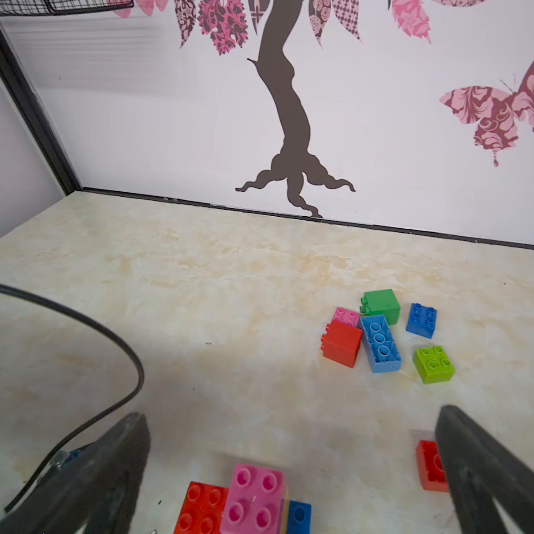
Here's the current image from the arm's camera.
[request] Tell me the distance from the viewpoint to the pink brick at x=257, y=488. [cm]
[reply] 19.1
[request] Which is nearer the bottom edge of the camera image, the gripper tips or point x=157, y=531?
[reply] point x=157, y=531
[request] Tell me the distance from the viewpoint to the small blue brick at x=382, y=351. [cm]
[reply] 35.9
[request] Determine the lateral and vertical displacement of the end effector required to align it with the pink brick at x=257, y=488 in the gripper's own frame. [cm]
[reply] 2.3 to the left and 12.1 down
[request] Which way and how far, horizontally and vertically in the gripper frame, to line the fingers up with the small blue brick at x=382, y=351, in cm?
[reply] 10.5 to the right and 16.7 down
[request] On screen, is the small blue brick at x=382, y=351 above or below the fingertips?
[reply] above
